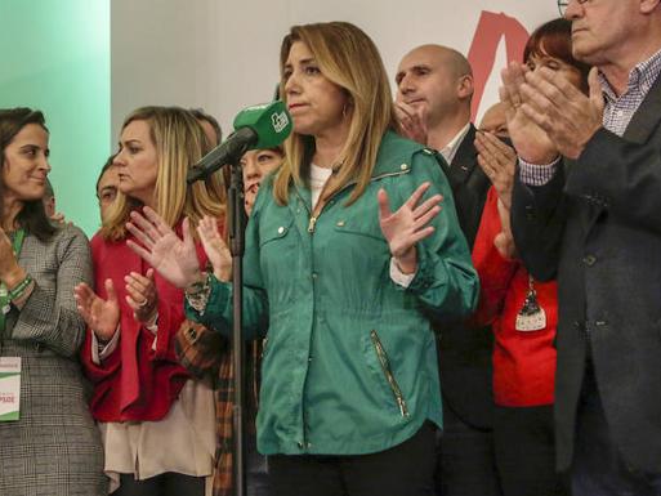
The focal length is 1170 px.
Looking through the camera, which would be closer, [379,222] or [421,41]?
[379,222]

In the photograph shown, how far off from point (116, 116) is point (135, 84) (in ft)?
0.62

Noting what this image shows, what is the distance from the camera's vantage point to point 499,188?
9.56ft

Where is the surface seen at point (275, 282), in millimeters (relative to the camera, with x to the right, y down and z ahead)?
(-135, 85, 2844)

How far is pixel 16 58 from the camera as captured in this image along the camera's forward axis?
6230 mm

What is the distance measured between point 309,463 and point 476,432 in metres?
0.59

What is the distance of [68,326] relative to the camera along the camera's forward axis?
3.63m

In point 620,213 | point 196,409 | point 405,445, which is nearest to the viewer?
point 620,213

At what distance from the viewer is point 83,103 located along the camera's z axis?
596cm

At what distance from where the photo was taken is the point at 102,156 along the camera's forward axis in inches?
230

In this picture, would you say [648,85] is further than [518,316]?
No

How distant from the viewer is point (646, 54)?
8.33 ft

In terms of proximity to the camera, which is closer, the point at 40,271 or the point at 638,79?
the point at 638,79

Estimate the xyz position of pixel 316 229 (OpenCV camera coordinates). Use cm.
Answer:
(-3, -4, 282)

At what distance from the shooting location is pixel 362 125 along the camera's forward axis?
2943 mm

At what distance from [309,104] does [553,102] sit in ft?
2.79

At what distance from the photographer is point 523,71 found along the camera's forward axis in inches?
102

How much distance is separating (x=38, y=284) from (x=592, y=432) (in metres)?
2.02

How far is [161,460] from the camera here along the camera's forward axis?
3.54 metres

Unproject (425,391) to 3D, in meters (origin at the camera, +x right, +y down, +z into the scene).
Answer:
(0.22, 0.33, 2.68)

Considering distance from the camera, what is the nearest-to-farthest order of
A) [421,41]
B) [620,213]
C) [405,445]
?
[620,213] → [405,445] → [421,41]

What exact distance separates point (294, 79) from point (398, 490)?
1.12m

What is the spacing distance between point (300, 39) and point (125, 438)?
1400 millimetres
